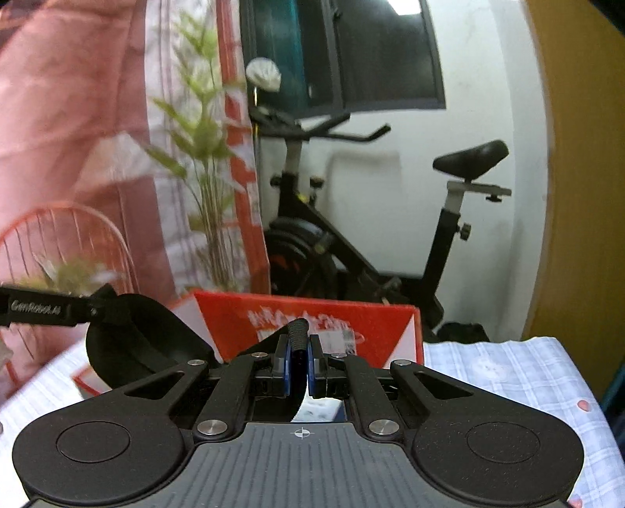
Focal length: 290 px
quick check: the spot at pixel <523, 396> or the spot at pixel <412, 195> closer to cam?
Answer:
The spot at pixel <523, 396>.
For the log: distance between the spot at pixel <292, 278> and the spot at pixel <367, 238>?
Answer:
375 millimeters.
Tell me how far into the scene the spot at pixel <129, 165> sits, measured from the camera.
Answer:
598 millimeters.
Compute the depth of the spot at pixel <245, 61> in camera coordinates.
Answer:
1287 millimeters.
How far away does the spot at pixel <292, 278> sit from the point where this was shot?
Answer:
1159 millimeters.
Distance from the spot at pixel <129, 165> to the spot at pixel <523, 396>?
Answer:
901 millimeters.
